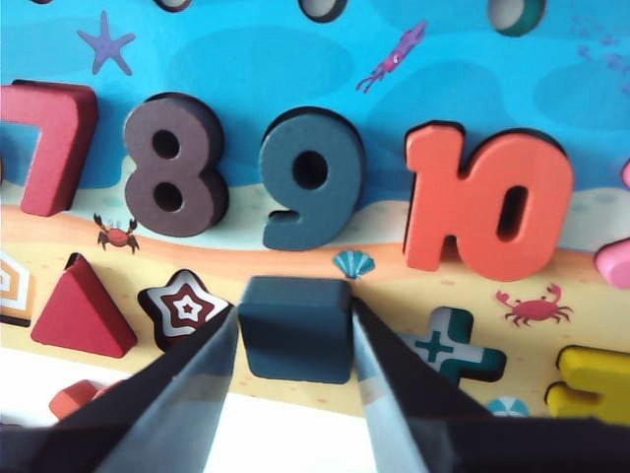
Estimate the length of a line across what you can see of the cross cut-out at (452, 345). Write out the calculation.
Real span ~ 2.8 cm
Opposite edges: (430, 319), (482, 380)
Apparent span = sqrt((482 - 430)**2 + (380 - 319)**2) = 80 px
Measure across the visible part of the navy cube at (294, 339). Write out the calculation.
Real span ~ 2.9 cm
Opposite edges: (293, 380), (297, 277)
Apparent span = sqrt((297 - 293)**2 + (380 - 277)**2) = 103 px
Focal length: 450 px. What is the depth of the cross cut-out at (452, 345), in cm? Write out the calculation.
Depth = focal length * real span / apparent span = 450 * 2.8 / 80 = 15.8 cm
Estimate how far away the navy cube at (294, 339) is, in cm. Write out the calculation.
Depth = focal length * real span / apparent span = 450 * 2.9 / 103 = 12.7 cm
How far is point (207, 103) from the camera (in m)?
0.131
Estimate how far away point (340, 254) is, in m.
0.142
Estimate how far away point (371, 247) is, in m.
0.140
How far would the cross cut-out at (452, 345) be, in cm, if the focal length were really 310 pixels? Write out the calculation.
Depth = focal length * real span / apparent span = 310 * 2.8 / 80 = 10.8 cm
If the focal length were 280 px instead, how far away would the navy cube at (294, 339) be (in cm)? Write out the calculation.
Depth = focal length * real span / apparent span = 280 * 2.9 / 103 = 7.9 cm
